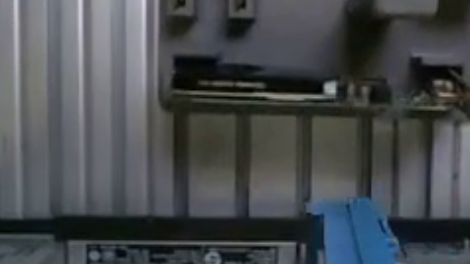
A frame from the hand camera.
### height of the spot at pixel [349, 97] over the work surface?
Approximately 7.3 centimeters

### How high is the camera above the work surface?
Approximately 50.0 centimeters

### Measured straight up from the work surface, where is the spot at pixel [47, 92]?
Approximately 0.0 centimeters

